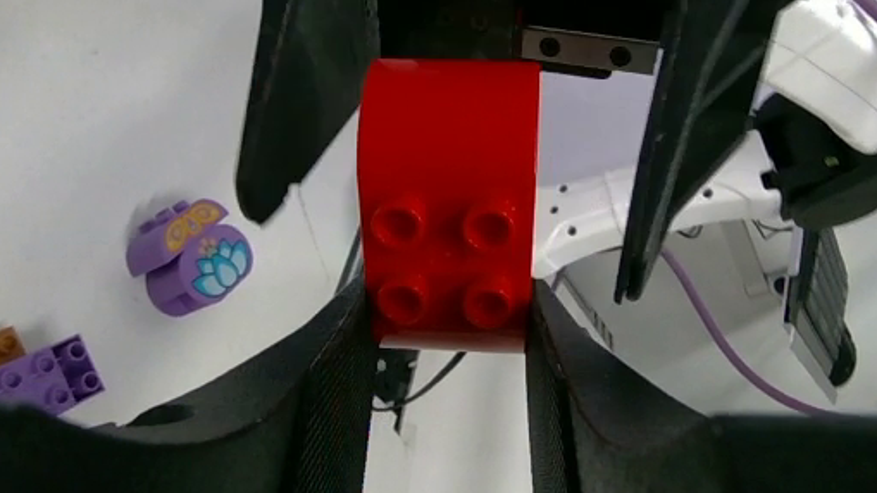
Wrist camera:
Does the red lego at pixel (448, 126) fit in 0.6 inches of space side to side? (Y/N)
N
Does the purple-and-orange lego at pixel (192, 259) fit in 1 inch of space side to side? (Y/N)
N
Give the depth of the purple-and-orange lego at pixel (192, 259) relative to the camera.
39.7 centimetres
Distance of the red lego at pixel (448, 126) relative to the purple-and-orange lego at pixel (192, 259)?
33.2 centimetres
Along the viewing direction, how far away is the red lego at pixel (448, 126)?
11.2 centimetres
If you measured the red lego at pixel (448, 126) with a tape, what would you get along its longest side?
5.3 centimetres
